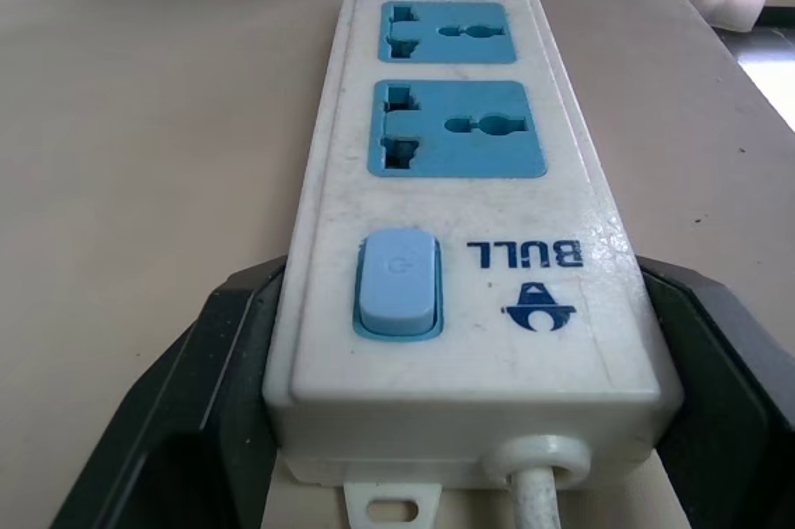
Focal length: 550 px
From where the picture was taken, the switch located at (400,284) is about 8cm away.
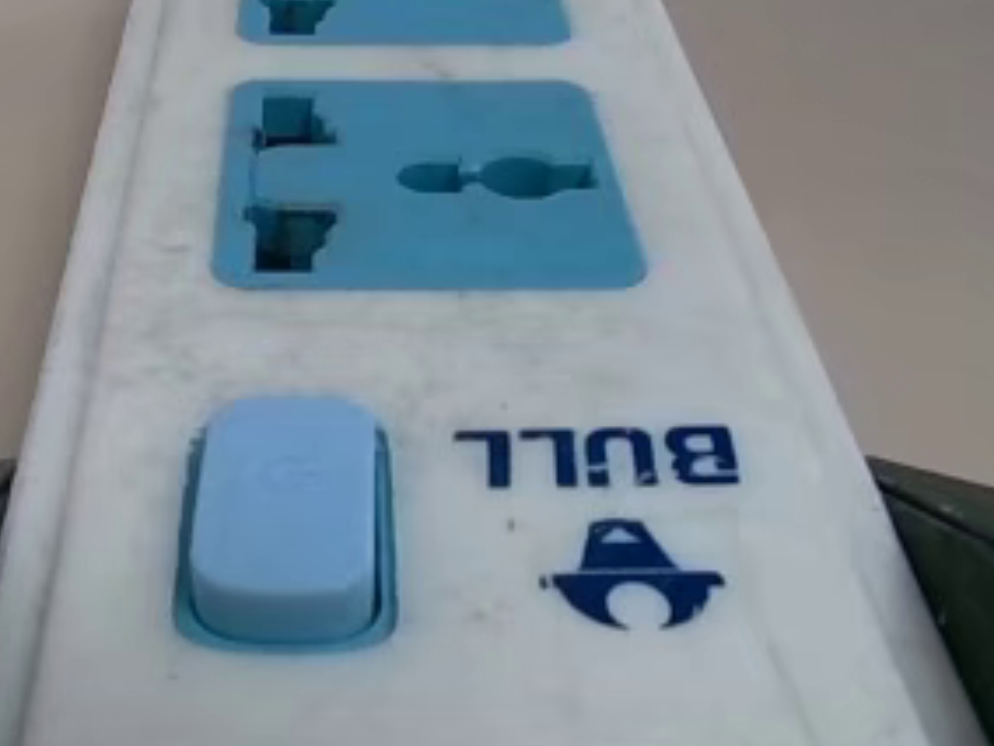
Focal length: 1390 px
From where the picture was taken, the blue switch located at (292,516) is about 8cm away.
